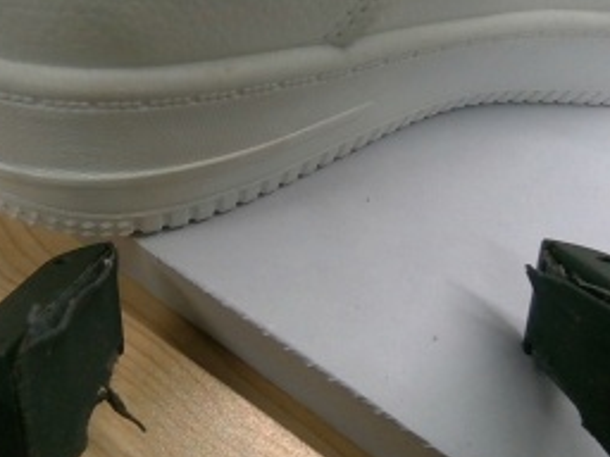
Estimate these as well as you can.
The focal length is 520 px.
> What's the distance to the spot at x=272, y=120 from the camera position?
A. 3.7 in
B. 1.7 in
A.
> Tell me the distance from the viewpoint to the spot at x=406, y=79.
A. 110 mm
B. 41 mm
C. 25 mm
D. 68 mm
A.
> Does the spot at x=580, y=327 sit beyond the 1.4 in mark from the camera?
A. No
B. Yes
B.
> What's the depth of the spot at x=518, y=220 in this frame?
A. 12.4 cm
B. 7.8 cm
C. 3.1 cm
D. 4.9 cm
A.
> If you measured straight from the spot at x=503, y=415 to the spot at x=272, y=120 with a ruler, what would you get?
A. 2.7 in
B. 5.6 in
A.
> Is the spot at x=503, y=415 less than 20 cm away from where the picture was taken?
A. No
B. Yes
B.
